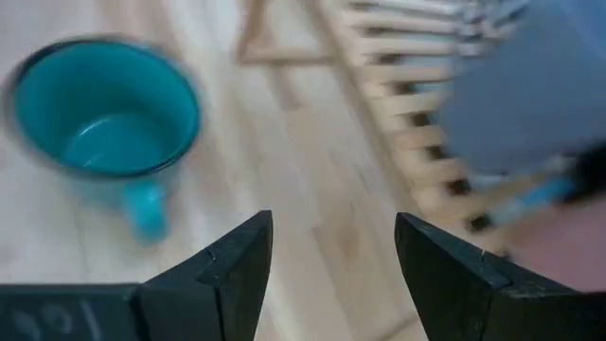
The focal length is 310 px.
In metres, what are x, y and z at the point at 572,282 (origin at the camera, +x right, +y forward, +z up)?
(0.150, 0.175, -0.063)

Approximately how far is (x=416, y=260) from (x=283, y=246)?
0.244 m

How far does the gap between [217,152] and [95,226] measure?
12.9 centimetres

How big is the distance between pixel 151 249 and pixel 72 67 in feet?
0.507

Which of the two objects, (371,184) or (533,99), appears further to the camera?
(371,184)

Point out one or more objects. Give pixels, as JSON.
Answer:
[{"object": "teal mug", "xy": [103, 114]}]

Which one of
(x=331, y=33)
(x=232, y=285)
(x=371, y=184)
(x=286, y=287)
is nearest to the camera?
(x=232, y=285)

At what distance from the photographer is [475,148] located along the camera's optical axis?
8.41 inches

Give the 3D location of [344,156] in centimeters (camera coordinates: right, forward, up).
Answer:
(4.5, 40.4, 2.2)

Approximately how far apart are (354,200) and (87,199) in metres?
0.276

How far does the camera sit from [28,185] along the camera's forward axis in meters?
0.253

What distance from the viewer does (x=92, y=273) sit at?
24.7cm

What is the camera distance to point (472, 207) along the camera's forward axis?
20.6 cm

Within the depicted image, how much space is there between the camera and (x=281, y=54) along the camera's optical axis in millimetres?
421

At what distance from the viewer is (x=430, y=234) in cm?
8.5

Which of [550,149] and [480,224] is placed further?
[480,224]

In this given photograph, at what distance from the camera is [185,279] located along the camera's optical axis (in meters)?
0.061

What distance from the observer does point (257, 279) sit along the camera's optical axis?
84mm
